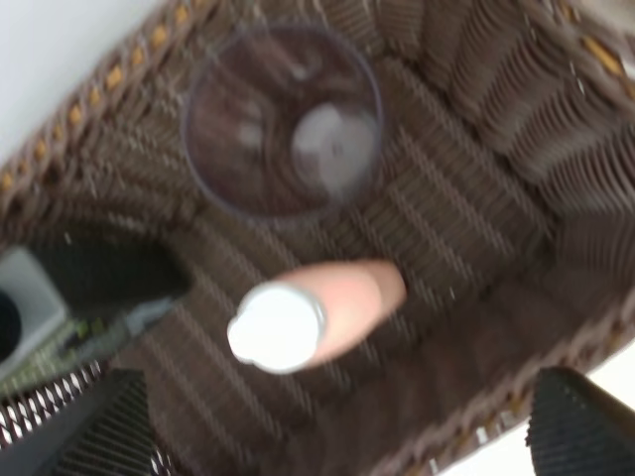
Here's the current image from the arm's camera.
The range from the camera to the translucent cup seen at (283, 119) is 0.287 m.
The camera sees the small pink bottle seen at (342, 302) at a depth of 0.201 m.
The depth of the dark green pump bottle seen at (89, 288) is 0.230 m.
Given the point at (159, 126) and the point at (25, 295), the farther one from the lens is the point at (159, 126).
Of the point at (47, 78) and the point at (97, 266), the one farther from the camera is the point at (47, 78).
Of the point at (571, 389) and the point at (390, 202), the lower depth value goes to the point at (571, 389).
